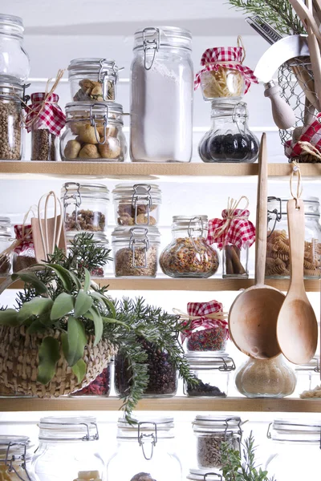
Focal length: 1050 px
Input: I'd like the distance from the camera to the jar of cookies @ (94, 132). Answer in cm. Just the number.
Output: 179.9
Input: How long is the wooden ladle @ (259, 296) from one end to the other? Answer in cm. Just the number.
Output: 38.3
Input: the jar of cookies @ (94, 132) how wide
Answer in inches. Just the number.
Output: 4.0
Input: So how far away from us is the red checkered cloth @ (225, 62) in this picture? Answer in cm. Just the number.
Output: 182.9
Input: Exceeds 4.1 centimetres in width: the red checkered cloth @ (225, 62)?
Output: Yes
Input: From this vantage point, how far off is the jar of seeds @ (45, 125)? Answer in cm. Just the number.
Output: 185.3
